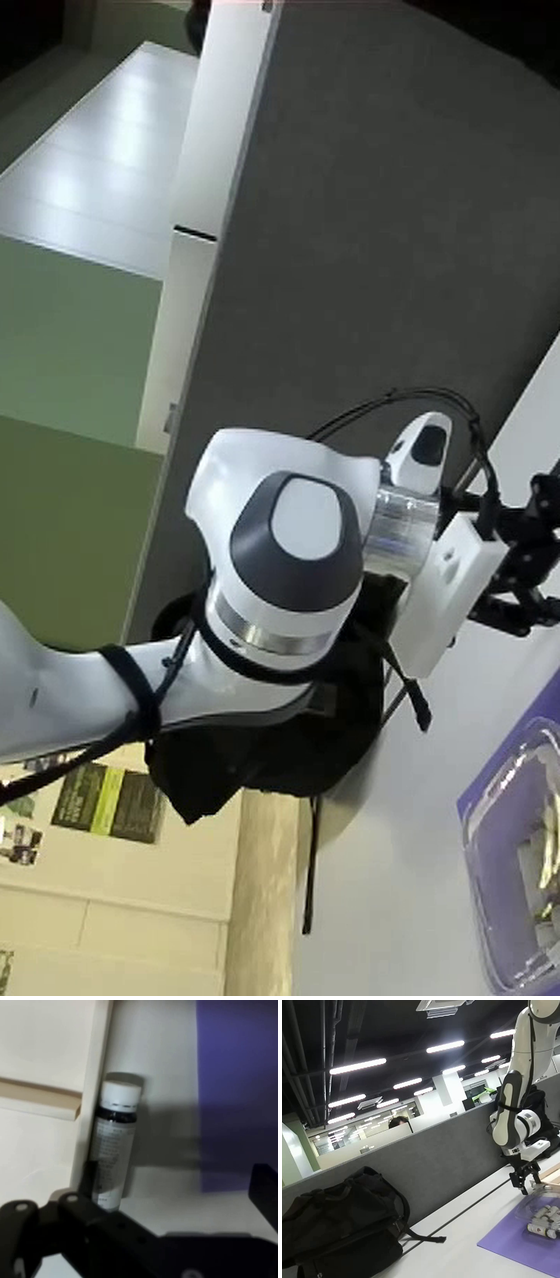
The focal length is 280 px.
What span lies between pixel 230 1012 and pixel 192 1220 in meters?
0.129

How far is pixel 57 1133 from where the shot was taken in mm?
171

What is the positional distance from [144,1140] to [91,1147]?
0.111 feet

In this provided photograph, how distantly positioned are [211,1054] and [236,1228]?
116 mm

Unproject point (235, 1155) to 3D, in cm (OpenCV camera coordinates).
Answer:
(5.9, 1.0, 17.9)

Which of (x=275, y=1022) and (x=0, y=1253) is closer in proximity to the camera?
(x=0, y=1253)

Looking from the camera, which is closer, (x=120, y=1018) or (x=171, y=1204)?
(x=120, y=1018)

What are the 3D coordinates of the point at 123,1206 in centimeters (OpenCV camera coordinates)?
(-1.0, 4.5, 18.8)

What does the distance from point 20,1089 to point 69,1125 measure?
0.034 meters

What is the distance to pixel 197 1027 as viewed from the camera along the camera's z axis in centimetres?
15.7

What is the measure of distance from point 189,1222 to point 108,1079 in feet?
0.356

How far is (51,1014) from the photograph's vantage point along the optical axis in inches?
5.99

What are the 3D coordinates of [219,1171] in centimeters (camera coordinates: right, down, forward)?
(5.0, 2.1, 18.2)

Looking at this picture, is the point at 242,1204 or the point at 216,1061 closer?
the point at 216,1061

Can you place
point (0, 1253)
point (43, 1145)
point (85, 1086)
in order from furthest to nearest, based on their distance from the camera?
point (43, 1145) > point (85, 1086) > point (0, 1253)

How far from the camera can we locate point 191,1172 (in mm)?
182

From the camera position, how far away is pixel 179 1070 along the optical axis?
0.535 ft

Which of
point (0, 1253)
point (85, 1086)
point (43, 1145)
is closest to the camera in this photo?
point (0, 1253)

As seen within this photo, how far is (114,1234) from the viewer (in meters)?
0.086

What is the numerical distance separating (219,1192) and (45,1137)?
117 millimetres

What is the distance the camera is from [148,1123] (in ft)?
0.562

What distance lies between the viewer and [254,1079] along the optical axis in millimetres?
165

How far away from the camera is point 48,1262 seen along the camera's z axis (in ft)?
0.653
